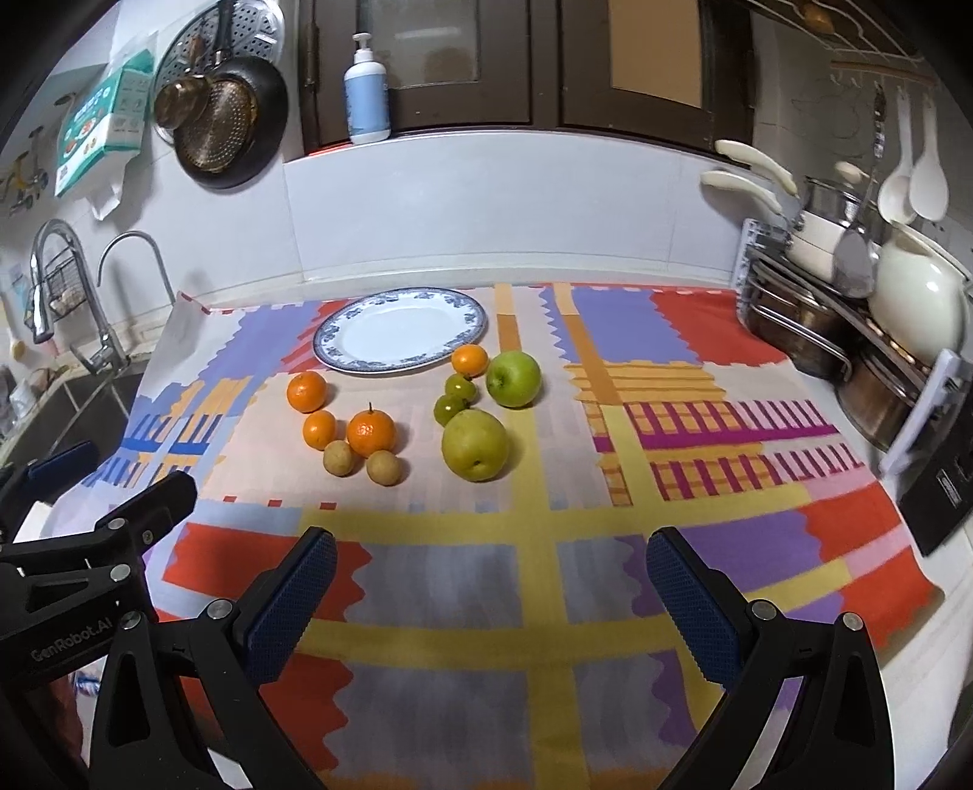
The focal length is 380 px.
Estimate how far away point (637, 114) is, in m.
0.410
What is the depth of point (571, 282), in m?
0.532
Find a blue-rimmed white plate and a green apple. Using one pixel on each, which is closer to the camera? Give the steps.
Blue-rimmed white plate: at (396, 330), depth ~ 46.1 cm
Green apple: at (474, 437), depth ~ 25.5 cm
Comparison: 25.5 < 46.1
Closer to the camera: green apple
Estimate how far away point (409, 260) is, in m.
0.522
